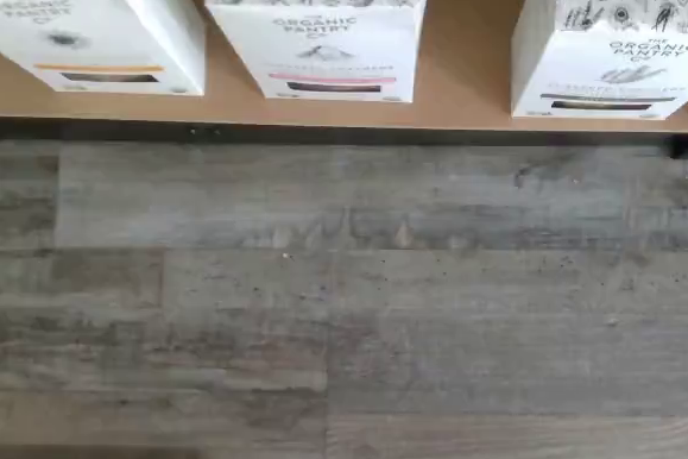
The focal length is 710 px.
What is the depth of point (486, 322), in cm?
63.4
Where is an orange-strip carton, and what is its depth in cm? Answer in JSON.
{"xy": [86, 17], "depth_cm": 44.1}
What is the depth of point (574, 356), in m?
0.630
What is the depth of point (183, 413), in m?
0.629
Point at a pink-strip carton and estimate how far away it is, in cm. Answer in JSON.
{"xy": [317, 24], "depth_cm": 42.3}
